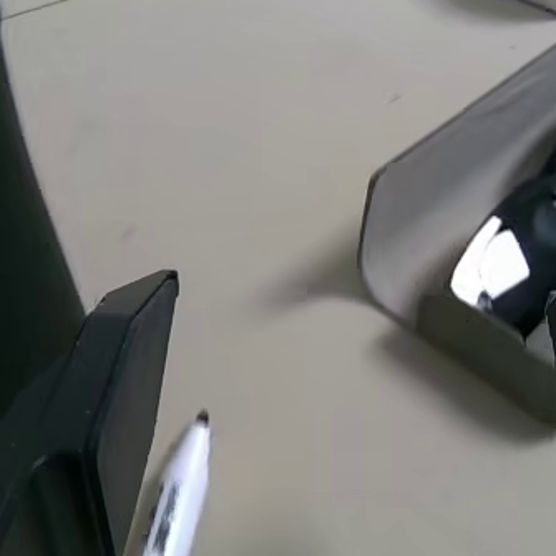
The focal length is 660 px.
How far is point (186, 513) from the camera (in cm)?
18.1
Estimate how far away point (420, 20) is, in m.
0.39
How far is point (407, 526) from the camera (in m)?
0.18
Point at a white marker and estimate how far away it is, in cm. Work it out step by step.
Location: (153, 555)
Endpoints: (148, 537), (191, 548)
Apparent span = √((191 - 148)² + (548 - 537)²) = 44 px
Real span ≈ 1.2 cm
Distance = focal length · real span / apparent span = 660 · 1.2 / 44 = 18.0 cm
